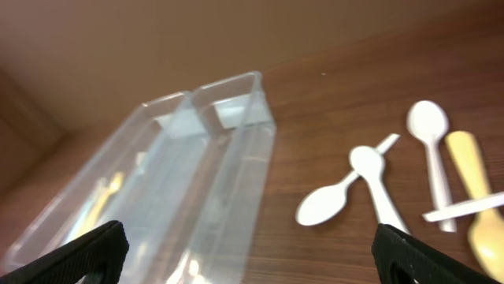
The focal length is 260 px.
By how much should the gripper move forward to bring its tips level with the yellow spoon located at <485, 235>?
3.1 inches

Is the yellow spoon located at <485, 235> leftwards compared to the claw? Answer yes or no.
no

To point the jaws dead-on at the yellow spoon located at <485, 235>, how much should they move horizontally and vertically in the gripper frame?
7.2 inches to the right / 3.0 inches down

